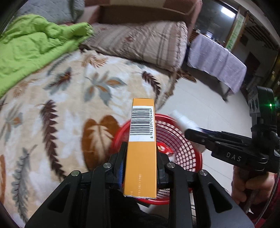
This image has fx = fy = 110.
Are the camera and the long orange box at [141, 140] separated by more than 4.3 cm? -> Yes.
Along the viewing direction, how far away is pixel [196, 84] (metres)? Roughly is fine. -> Looks like 1.42 m.
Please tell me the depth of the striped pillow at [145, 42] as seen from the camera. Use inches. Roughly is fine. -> The depth is 17 in.
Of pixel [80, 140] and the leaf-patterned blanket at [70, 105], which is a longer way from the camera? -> Looks like the leaf-patterned blanket at [70, 105].
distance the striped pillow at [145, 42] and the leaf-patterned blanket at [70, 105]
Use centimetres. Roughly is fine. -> I'd say 42 cm.
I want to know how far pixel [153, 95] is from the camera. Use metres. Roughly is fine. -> I'd say 0.37 m.
